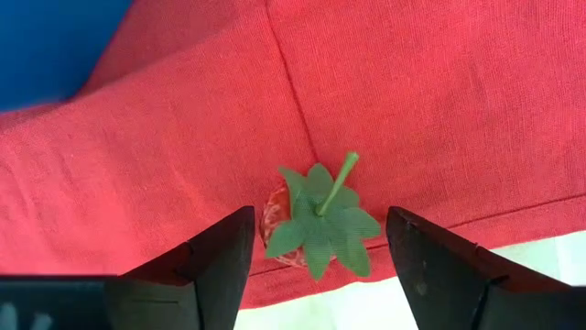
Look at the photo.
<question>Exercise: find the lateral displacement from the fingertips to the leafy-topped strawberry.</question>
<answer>4 mm to the left.</answer>
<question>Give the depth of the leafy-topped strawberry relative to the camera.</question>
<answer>Roughly 94 mm.</answer>
